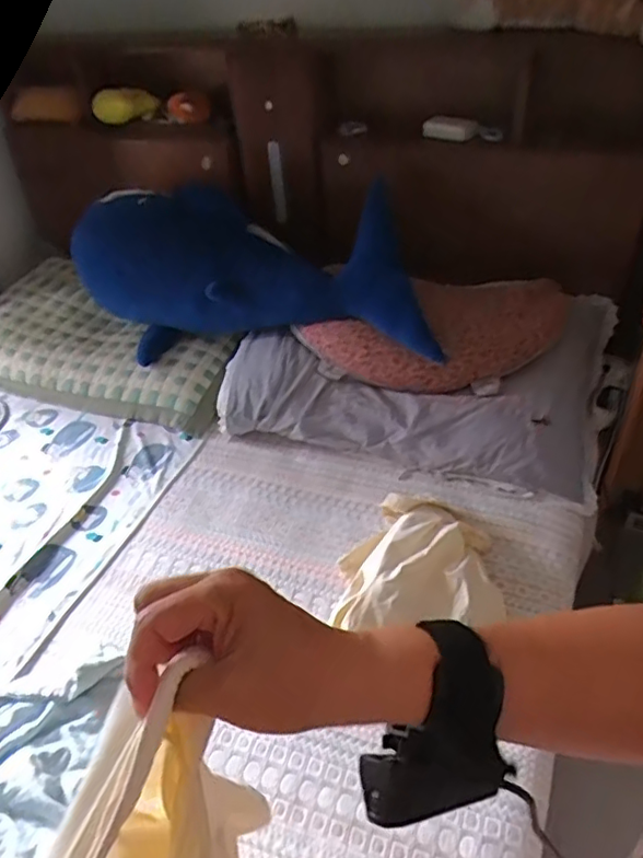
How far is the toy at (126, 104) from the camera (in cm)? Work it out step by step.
Edge pixels: (90, 106), (160, 106)
True span ~ 15.5 cm
Span in pixels = 160 - 90 = 70 px
Focal length ~ 630 px
Distance from the camera = focal length * true span / span in pixels = 630 * 15.5 / 70 = 139.5 cm
